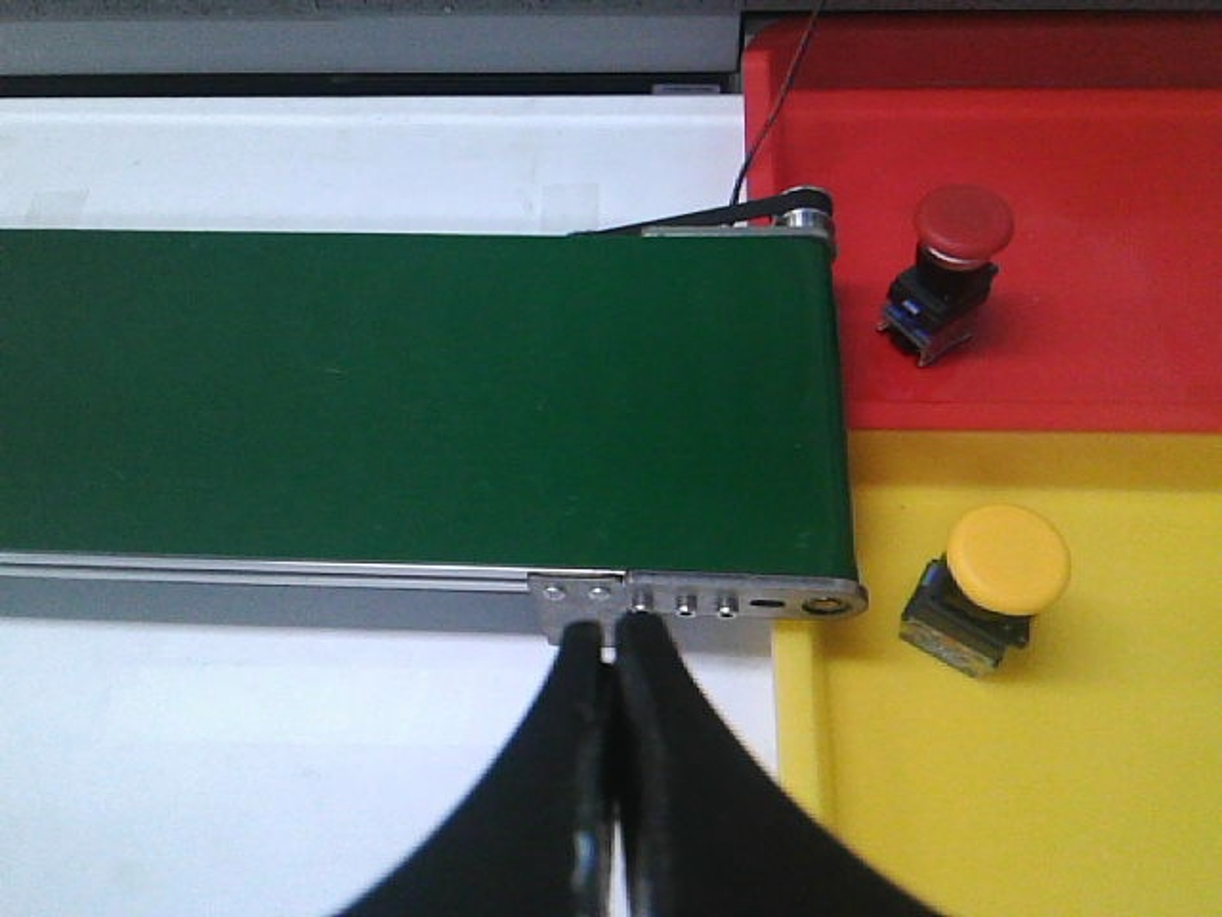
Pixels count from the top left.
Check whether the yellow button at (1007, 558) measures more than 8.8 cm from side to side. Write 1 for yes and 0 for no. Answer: 0
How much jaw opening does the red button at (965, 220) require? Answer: Approximately 3.6 cm.
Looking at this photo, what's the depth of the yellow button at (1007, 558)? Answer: Approximately 30.2 cm.
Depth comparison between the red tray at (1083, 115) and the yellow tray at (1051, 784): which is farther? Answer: The red tray.
